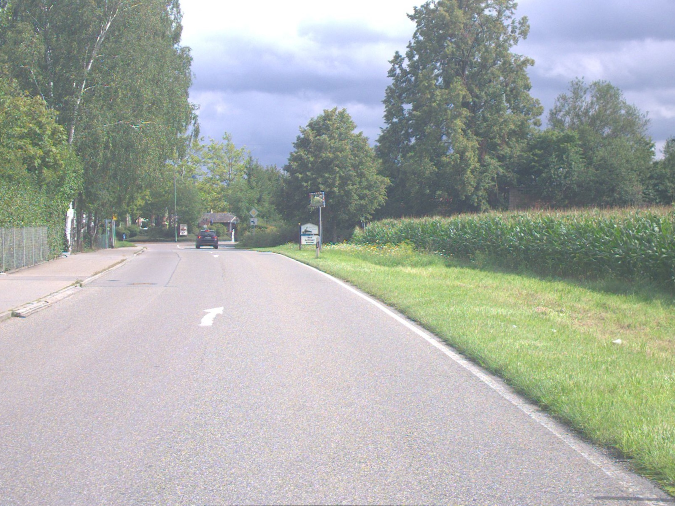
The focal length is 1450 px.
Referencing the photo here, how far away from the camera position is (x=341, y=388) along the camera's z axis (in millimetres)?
13918

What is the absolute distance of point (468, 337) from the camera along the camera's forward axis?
61.8 feet

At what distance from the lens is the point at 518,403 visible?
1279cm

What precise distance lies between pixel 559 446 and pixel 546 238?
36.6m

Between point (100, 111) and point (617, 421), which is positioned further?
point (100, 111)

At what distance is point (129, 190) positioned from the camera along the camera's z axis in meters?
79.7

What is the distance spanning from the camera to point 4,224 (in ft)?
128

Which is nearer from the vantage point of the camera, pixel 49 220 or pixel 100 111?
pixel 49 220

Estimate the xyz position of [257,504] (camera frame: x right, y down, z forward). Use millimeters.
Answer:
(-437, 1378, 7953)

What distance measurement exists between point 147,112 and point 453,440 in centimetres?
5740

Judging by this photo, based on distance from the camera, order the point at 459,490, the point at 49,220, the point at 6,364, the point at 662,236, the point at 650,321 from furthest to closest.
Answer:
1. the point at 49,220
2. the point at 662,236
3. the point at 650,321
4. the point at 6,364
5. the point at 459,490

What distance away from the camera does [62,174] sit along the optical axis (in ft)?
165

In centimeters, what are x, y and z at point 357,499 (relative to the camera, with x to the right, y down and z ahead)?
(11, 139, 820)

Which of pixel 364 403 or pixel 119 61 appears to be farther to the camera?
pixel 119 61

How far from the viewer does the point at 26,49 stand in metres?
63.5

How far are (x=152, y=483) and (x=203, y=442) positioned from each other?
1793mm

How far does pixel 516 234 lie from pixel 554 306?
24529 mm

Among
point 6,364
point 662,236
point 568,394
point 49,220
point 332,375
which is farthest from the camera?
point 49,220

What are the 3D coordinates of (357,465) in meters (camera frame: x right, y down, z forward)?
(0.13, 1.37, 9.41)

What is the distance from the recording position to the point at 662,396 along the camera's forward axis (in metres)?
12.6

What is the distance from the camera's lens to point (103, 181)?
224 ft

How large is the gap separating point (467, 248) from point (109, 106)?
17.6 meters

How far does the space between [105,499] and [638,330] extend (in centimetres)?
1544
